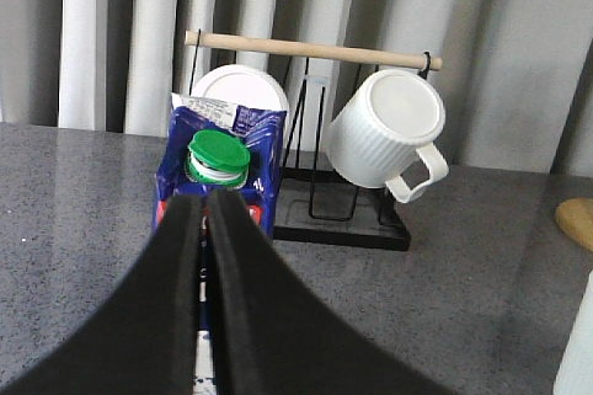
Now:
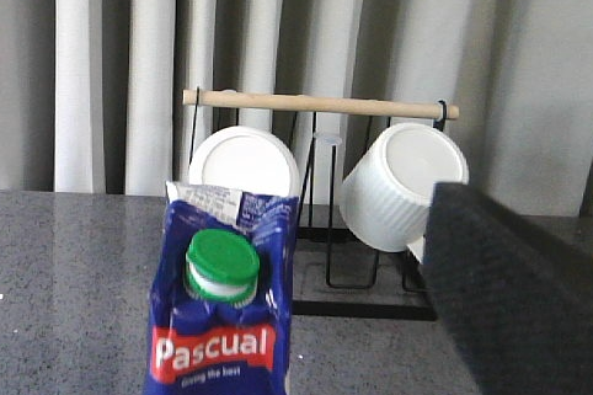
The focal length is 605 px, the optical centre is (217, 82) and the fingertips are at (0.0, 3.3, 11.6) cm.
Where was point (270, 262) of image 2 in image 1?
[259, 159]
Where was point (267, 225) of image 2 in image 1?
[259, 131]
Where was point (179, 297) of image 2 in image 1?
[180, 180]
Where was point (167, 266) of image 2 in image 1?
[172, 156]
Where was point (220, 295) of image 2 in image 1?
[216, 180]
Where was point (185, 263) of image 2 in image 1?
[186, 156]
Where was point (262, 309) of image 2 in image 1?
[251, 191]
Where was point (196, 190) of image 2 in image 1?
[197, 100]
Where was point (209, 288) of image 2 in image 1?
[207, 174]
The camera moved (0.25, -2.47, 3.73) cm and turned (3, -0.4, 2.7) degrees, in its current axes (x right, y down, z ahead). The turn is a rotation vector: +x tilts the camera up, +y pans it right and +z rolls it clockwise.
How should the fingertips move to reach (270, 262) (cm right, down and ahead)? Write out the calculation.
Same point in image 1: (259, 159)
Lens distortion: small
Without the rotation = (259, 159) rotated by (-3, 0.4, -2.7) degrees = (268, 189)
Parallax in y = 189 - 262 = -73 px
Pixels from centre = 189 - 82 = 107 px
Depth = (focal length * move down - pixels from centre * move ahead) / parallax = (605 * (-2.47) - 107 * 3.73) / (-73) = (-1494.35 - 399.11) / (-73) = -1893.46 / (-73) = 25.9 cm
Right of the camera = (x - centre x) * depth / focal length = (270 - 217) * 25.9 / 605 = 2.3 cm
Down from the camera = (y - centre y) * depth / focal length = (262 - 82) * 25.9 / 605 = 7.7 cm
Offset = (right, down, depth) - fingertips = (2.3, 7.7, 25.9) - (0.0, 3.3, 11.6) = (2.3, 4.4, 14.3) cm
Between the fingers? no
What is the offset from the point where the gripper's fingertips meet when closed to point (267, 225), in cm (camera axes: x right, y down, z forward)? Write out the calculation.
Same point in image 1: (259, 131)
Lens distortion: small
Without the rotation = (259, 131) rotated by (-3, 0.4, -2.7) degrees = (267, 161)
Parallax in y = 161 - 225 = -64 px
Pixels from centre = 161 - 82 = 79 px
Depth = (focal length * move down - pixels from centre * move ahead) / parallax = (605 * (-2.47) - 79 * 3.73) / (-64) = (-1494.35 - 294.67) / (-64) = -1789.02 / (-64) = 28.0 cm
Right of the camera = (x - centre x) * depth / focal length = (267 - 217) * 28.0 / 605 = 2.3 cm
Down from the camera = (y - centre y) * depth / focal length = (225 - 82) * 28.0 / 605 = 6.6 cm
Offset = (right, down, depth) - fingertips = (2.3, 6.6, 28.0) - (0.0, 3.3, 11.6) = (2.3, 3.3, 16.4) cm
Between the fingers? no
